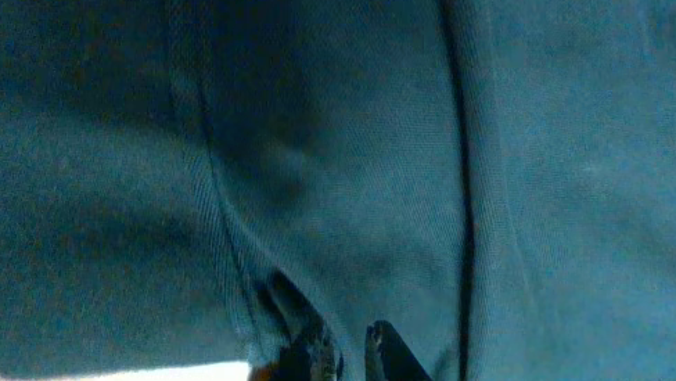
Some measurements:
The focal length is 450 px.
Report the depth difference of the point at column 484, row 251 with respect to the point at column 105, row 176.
~0.04 m
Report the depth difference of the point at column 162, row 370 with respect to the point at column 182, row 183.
~0.02 m
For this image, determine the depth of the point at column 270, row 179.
~0.13 m
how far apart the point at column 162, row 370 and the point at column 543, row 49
~0.16 m
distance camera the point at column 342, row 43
~0.12 m
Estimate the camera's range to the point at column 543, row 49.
~0.14 m
